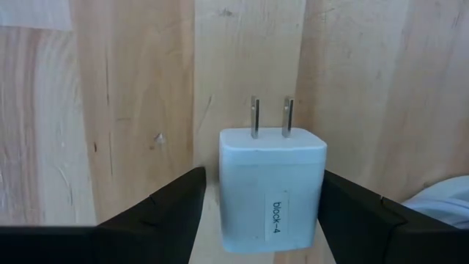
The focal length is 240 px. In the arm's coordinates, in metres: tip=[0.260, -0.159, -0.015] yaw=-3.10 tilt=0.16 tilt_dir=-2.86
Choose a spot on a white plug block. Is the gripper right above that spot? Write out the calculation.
White plug block: at (271, 186)
Going straight down, the gripper lands at: (258, 175)
Gap right in the image ≈ -0.003 m
Gap up in the image ≈ 0.012 m (measured parallel to the ground, though from here the point appears below the landing spot)
Image right, in the arm's axes = (cos(yaw), sin(yaw)) = (cos(-3.10), sin(-3.10)) = (-0.999, -0.042)
Image up, in the arm's axes = (-sin(yaw), cos(yaw)) = (0.042, -0.999)
Move = gap right × image right + gap up × image up = -0.003 × (-0.999, -0.042) + 0.012 × (0.042, -0.999) = (0.004, -0.012) m
New position = tip + move = (0.260, -0.159) + (0.004, -0.012) = (0.264, -0.171) m
Distance to move = √(0.004² + (-0.012)²) = 0.013 m
Lined up (within 0.02 m)? 0.013 < 0.02, so yes
